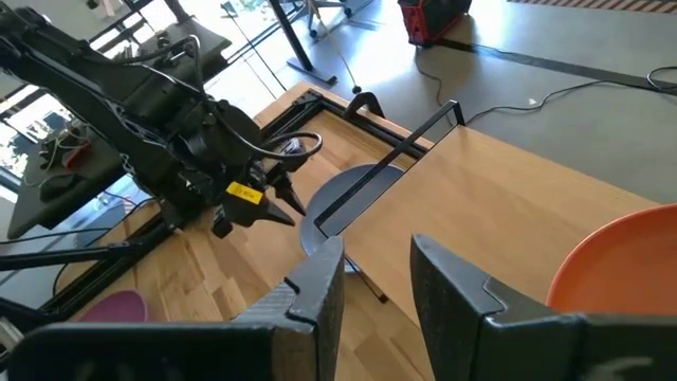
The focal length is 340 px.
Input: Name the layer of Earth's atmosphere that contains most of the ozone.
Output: the stratosphere
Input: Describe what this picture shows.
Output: A black robot arm reaches over a wooden table with a raised wooden shelf and several round dishes, seen from between two dark gripper fingers.
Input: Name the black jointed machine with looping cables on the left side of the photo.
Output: a robot arm
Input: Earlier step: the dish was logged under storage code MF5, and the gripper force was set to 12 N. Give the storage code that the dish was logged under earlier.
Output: MF5
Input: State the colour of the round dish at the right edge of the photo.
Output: orange
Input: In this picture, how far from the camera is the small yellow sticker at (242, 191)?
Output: 1.4 feet
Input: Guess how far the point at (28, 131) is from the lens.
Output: 8.7 feet
